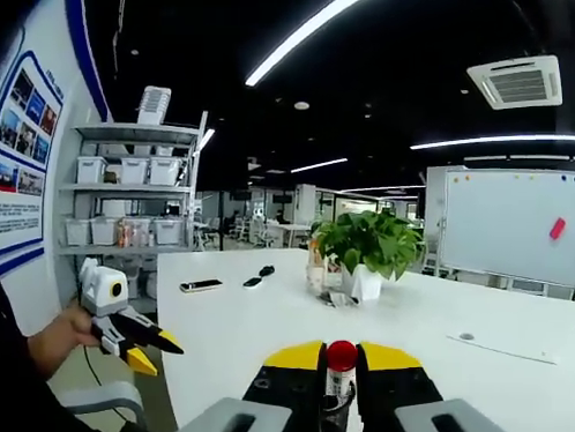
What's the camera's distance to the plant located at (366, 246)? Roughly is fine.
0.7 m
how far away is the plant located at (366, 246) from the surface at (273, 206)
Roughly is fine.
5.5 m
Depth of the table located at (499, 396) from the viewer? Roughly is fine.
0.2 m
From the camera's point of view, which is nearer: the pen holder located at (331, 423) or the surface at (318, 166)?
the pen holder located at (331, 423)
The surface at (418, 153): how much farther than the surface at (391, 377)? Roughly is fine.
4.3 m
